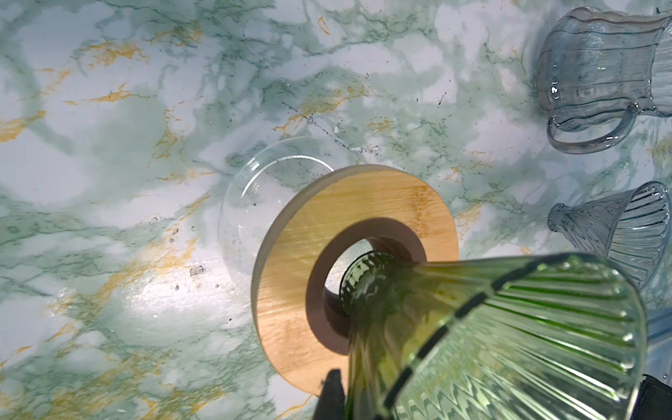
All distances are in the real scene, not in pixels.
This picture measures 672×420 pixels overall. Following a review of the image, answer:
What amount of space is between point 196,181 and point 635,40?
0.343 m

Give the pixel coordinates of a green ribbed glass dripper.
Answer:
(504,357)

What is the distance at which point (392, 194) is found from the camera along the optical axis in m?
0.148

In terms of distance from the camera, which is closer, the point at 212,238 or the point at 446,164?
the point at 212,238

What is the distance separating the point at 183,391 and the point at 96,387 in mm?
54

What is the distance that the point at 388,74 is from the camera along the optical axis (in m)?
0.266

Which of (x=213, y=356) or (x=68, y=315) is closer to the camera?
(x=68, y=315)

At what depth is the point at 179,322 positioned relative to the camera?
25.2 cm

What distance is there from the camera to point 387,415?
71 mm

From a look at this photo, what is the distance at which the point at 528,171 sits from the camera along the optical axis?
0.356 meters

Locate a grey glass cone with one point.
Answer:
(617, 227)

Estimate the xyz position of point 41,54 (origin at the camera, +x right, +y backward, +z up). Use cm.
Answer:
(-15.5, -18.6, 7.7)

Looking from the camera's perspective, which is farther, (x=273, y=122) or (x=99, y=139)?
(x=273, y=122)

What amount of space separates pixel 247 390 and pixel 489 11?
0.357m

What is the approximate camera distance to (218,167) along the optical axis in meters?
0.235

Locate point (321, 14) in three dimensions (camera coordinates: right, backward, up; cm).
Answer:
(-1.0, -23.5, 12.8)

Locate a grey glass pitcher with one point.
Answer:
[612,66]

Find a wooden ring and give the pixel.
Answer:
(316, 232)

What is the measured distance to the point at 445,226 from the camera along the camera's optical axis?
165mm

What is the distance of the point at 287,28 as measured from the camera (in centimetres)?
22.9
